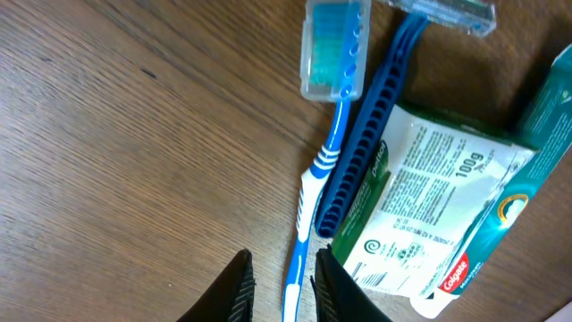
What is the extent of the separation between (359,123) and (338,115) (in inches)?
0.46

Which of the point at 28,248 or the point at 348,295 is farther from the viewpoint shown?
the point at 28,248

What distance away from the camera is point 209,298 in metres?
0.064

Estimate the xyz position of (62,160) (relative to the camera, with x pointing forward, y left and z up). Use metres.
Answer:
(0.136, 0.106, 0.001)

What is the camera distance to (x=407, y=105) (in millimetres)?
114

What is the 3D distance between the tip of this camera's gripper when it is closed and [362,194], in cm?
5.4

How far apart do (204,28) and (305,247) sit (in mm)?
115

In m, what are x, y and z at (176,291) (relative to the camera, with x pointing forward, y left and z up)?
(0.176, 0.067, -0.079)

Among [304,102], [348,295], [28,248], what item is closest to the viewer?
[348,295]

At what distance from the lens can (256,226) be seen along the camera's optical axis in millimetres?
157

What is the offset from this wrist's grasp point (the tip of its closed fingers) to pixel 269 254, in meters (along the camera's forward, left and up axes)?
(0.070, 0.008, -0.019)

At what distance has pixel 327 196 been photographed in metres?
0.136

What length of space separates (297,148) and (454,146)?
0.213ft

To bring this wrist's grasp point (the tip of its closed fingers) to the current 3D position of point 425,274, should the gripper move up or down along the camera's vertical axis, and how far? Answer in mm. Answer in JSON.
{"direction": "down", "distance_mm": 18}

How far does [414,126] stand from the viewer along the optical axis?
0.346ft

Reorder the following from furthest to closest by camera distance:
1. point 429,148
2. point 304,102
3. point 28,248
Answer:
point 28,248, point 304,102, point 429,148

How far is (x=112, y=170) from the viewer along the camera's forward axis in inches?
5.48

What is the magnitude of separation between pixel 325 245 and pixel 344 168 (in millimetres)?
57

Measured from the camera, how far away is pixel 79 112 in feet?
0.414

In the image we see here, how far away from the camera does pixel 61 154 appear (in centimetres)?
13.4

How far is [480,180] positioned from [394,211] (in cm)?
3.5

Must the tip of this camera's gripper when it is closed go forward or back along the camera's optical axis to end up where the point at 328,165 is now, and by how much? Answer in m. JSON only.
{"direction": "forward", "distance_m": 0.031}

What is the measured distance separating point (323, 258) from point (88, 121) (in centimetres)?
11.8

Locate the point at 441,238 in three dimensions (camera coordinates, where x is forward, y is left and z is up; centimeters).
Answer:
(12.2, -6.6, -3.2)

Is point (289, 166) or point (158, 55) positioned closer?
point (158, 55)

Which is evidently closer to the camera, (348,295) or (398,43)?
(348,295)

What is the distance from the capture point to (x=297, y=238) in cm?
15.3
